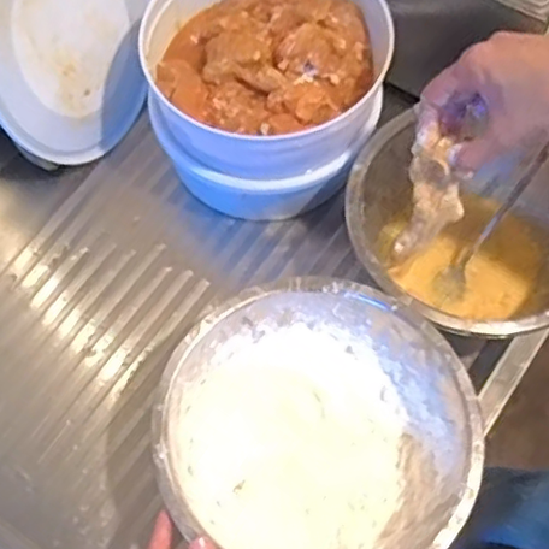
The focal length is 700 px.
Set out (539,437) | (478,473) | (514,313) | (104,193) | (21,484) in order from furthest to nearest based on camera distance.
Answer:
(539,437) → (104,193) → (514,313) → (21,484) → (478,473)

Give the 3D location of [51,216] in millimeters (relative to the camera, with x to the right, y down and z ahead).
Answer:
(-222, -56, 693)

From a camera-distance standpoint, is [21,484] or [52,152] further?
[52,152]

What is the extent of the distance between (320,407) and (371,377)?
5.0 cm

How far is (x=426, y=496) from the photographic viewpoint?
0.53 meters

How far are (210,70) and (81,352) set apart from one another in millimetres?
273

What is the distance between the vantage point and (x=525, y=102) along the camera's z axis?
0.48m

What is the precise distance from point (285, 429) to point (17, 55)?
385 millimetres

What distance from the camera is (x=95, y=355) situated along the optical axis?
0.63 m

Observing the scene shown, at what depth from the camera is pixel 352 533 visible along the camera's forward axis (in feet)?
1.75

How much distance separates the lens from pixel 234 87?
0.62m

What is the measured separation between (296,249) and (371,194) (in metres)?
0.09

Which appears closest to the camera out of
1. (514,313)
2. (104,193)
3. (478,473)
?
(478,473)

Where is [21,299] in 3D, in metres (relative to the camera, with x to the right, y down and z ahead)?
(-0.241, 0.025, 0.653)

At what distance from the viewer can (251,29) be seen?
2.121 ft

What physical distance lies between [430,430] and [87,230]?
0.37m

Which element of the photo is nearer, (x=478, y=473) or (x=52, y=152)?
(x=478, y=473)

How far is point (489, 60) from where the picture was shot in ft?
1.61

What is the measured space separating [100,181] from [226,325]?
256 mm

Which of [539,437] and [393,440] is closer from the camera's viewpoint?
[393,440]

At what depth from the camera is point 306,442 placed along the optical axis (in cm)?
58.1

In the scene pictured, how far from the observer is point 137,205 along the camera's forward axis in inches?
27.39

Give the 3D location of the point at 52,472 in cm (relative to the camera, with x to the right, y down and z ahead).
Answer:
(-19.0, 17.0, 57.2)
